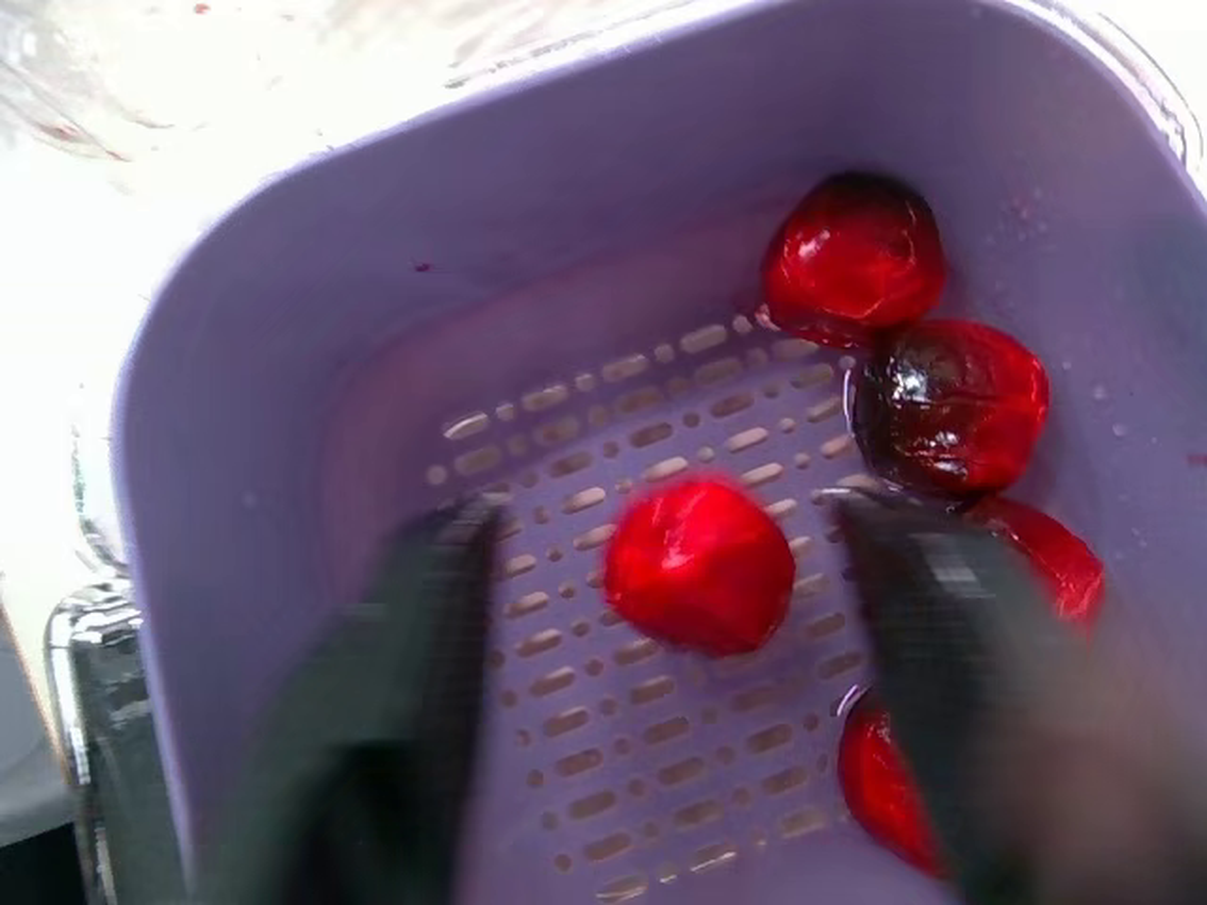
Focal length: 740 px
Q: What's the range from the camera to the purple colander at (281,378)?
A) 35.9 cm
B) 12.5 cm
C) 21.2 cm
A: B
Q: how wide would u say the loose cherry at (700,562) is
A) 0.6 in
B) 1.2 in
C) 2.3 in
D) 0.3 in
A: B
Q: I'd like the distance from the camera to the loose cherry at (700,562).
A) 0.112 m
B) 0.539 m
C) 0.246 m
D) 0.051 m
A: A
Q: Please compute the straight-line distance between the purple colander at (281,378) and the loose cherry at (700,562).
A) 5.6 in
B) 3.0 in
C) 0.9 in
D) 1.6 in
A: B
